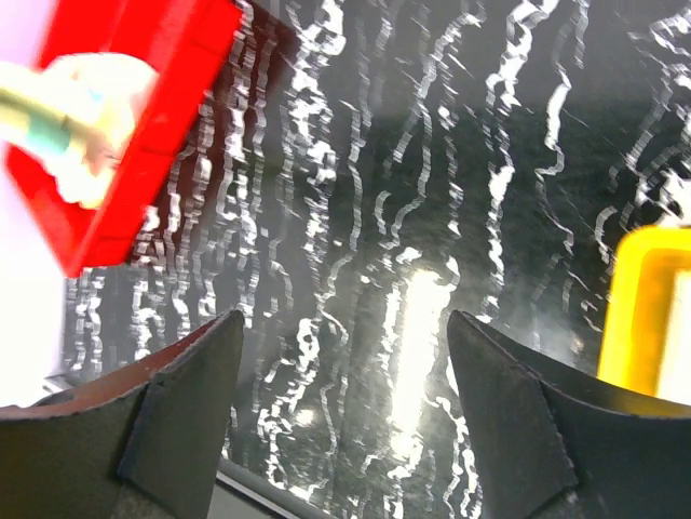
depth from camera for the surface at (139, 446)
Answer in inches.
3.0 in
Compute the norm of the vector from the surface at (637, 408) to the surface at (205, 188). Answer in inches.
21.6 in
Compared with the surface at (637, 408), is the surface at (310, 143) farther from the camera? Reply YES or NO.
YES
